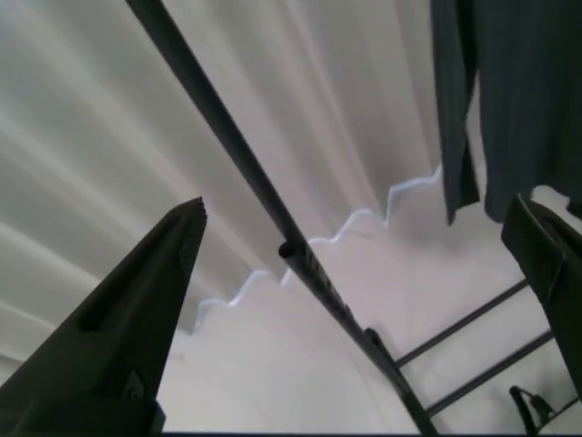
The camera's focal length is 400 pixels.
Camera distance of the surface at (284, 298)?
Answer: roughly 135.4 cm
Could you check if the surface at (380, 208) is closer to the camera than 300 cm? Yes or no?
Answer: yes
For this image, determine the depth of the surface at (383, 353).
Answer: roughly 107.6 cm
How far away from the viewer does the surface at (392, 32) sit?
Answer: roughly 99.2 cm
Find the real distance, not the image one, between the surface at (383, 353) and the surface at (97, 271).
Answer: roughly 82.2 cm
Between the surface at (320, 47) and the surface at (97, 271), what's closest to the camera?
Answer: the surface at (320, 47)
